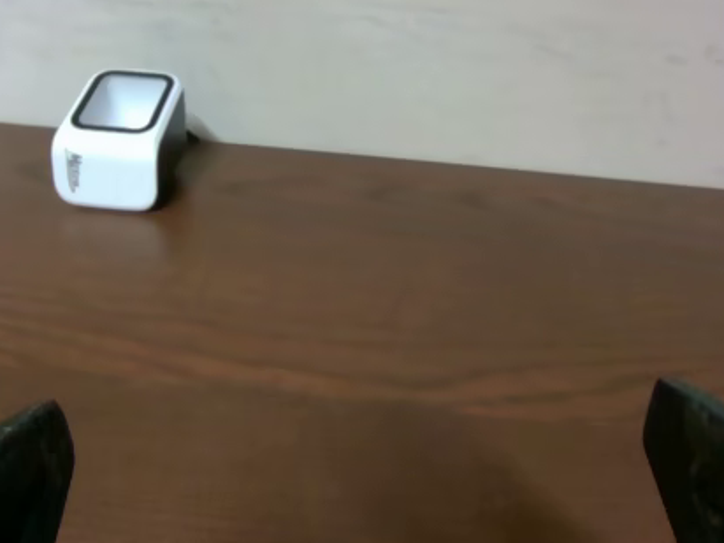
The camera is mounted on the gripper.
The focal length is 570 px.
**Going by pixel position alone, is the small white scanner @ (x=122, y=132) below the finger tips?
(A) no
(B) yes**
A

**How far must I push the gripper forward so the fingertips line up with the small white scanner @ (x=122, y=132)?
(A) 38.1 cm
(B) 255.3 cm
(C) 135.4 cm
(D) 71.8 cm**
A

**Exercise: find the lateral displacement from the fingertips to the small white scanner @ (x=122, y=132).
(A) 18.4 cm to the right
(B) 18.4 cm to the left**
B

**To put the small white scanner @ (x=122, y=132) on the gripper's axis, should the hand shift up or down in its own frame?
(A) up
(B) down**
B

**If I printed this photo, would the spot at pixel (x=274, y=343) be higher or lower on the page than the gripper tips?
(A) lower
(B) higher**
B

